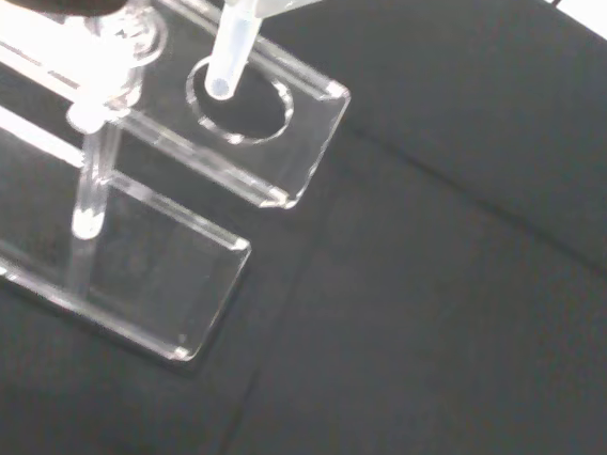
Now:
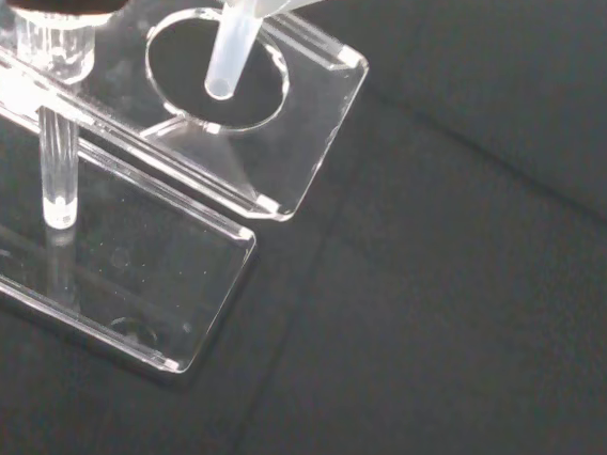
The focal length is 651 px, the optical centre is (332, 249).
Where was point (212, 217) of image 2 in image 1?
[211, 230]
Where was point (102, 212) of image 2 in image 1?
[118, 225]
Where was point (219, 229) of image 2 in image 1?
[217, 240]
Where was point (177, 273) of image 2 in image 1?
[183, 278]
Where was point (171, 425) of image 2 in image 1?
[180, 405]
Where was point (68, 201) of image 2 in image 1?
[96, 214]
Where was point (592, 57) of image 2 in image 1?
[535, 100]
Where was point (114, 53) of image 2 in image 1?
[162, 84]
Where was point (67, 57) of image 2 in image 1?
[129, 86]
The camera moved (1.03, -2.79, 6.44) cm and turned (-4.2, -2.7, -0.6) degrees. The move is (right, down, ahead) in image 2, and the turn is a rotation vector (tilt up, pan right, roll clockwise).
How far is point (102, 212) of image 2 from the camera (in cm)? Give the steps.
In image 1: (118, 225)
Lens distortion: small
Corrected for the turn = (118, 225) rotated by (4.2, 2.7, 0.6) degrees = (151, 176)
Parallax in x = 151 - 102 = 49 px
Pixels from centre = 151 - 332 = -181 px
Depth = (focal length * move right - pixels from centre * move ahead) / parallax = (651 * 1.03 - (-181) * 6.44) / 49 = (670.53 - (-1165.64)) / 49 = 1836.17 / 49 = 37.5 cm
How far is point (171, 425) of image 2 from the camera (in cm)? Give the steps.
In image 1: (180, 405)
Lens distortion: small
Corrected for the turn = (180, 405) rotated by (4.2, 2.7, 0.6) degrees = (213, 353)
Parallax in y = 353 - 425 = -72 px
Pixels from centre = 353 - 249 = 104 px
Depth = (focal length * move down - pixels from centre * move ahead) / parallax = (651 * (-2.79) - 104 * 6.44) / (-72) = (-1816.29 - 669.76) / (-72) = -2486.05 / (-72) = 34.5 cm
